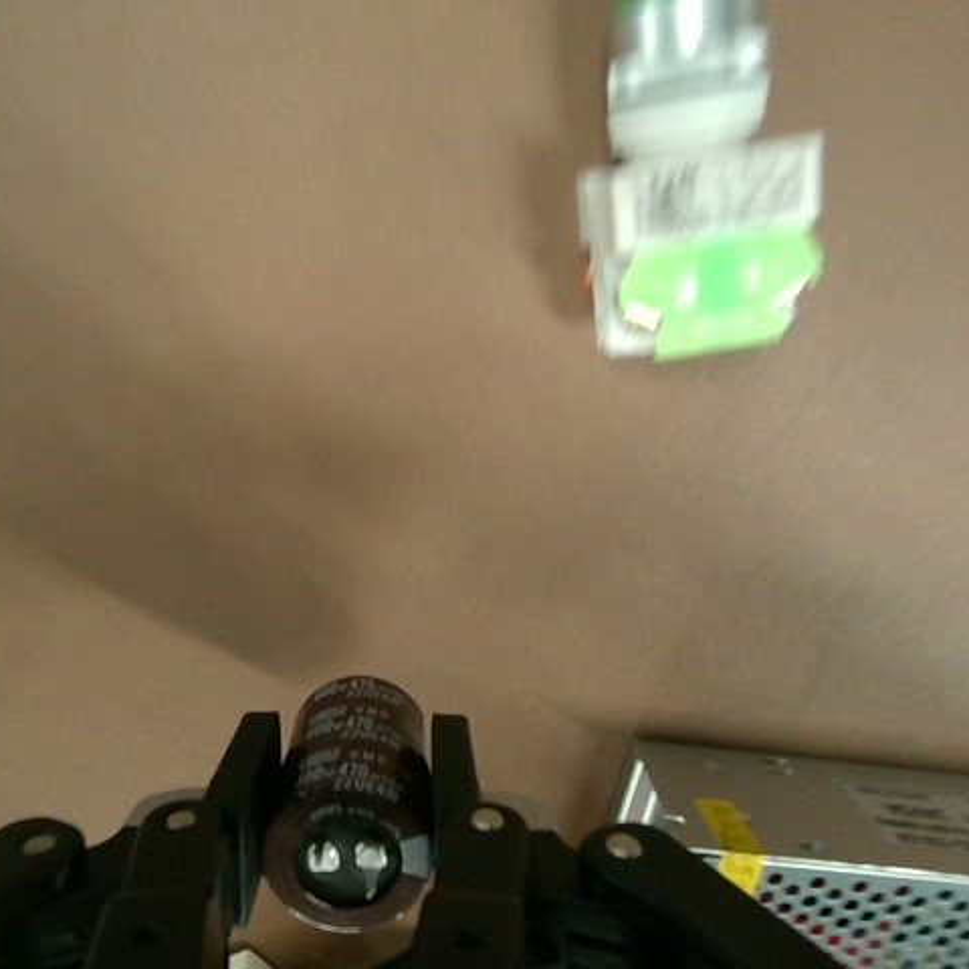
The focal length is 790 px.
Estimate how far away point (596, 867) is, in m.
0.11
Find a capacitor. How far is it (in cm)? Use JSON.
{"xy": [348, 838], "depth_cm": 12.5}
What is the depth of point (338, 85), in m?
0.16
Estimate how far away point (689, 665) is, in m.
0.21
